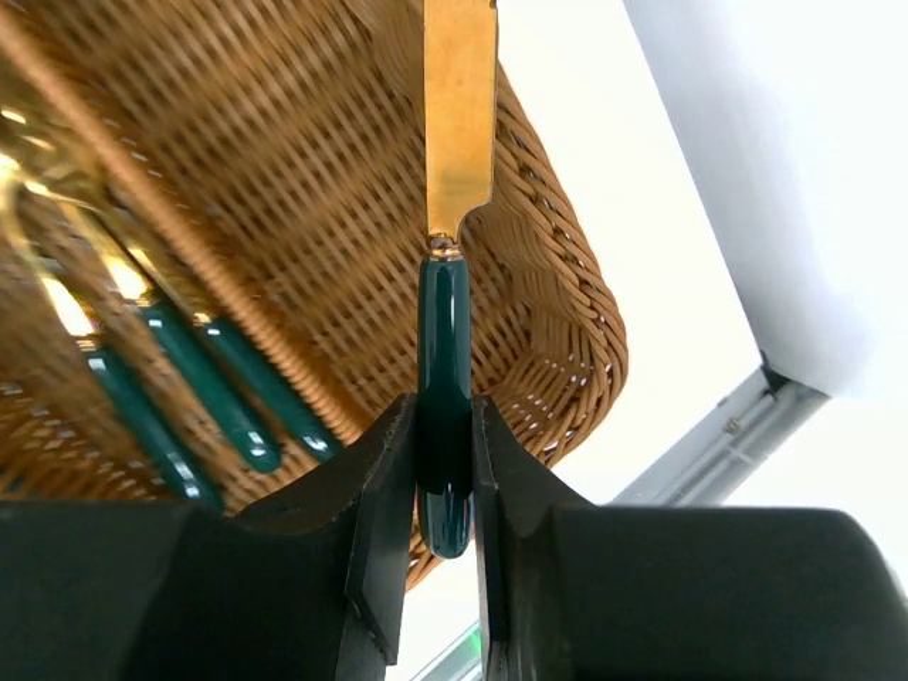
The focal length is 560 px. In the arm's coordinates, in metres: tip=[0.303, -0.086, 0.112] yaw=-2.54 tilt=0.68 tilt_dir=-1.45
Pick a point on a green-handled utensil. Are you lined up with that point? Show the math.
Green-handled utensil: at (461, 29)
Spot straight below the gripper: (444, 407)
Error right in the picture ≈ -0.004 m
Error up in the picture ≈ 0.085 m
Picture right, in the arm's axes = (cos(yaw), sin(yaw)) = (cos(-2.54), sin(-2.54)) = (-0.824, -0.566)
Picture up, in the arm's axes = (-sin(yaw), cos(yaw)) = (0.566, -0.824)
Move = error right × picture right + error up × picture up = -0.004 × (-0.824, -0.566) + 0.085 × (0.566, -0.824) = (0.051, -0.068) m
New position = tip + move = (0.303, -0.086) + (0.051, -0.068) = (0.354, -0.154) m
Length of the move = √(0.051² + (-0.068)²) = 0.085 m
Lined up (within 0.02 m)? 0.085 ≥ 0.02, so no
